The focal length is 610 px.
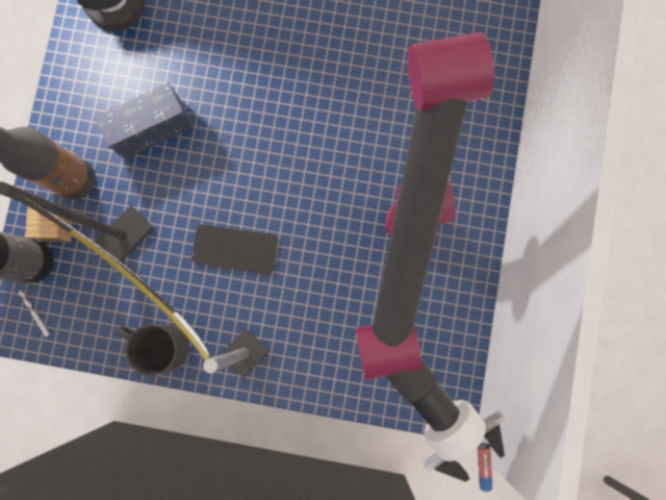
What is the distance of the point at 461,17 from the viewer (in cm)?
114.1

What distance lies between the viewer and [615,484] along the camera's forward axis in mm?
1810

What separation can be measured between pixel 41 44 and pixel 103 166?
1.223m

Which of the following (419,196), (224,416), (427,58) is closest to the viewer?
(427,58)

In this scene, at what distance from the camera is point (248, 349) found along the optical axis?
1060 millimetres

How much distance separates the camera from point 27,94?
2.036 meters

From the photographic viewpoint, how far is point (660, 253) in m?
1.967

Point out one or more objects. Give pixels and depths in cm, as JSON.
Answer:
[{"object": "box", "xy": [144, 122], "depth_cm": 103.4}, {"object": "phone", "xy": [234, 249], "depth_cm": 108.6}, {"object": "cube", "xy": [45, 228], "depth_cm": 104.6}, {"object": "mug", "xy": [155, 348], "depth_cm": 107.2}]

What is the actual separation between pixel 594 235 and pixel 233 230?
0.616 m

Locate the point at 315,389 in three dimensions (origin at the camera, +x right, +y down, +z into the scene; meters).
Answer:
(-0.030, 0.243, 1.067)

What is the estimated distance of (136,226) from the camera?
3.559 feet

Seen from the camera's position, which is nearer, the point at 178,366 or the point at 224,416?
the point at 178,366

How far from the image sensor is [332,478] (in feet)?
5.548

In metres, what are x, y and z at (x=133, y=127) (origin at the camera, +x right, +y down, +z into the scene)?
(-0.337, -0.207, 1.033)

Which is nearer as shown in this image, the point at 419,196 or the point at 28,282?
the point at 419,196

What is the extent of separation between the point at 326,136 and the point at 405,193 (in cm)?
47.5

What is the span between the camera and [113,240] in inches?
42.61

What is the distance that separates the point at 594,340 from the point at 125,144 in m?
0.798
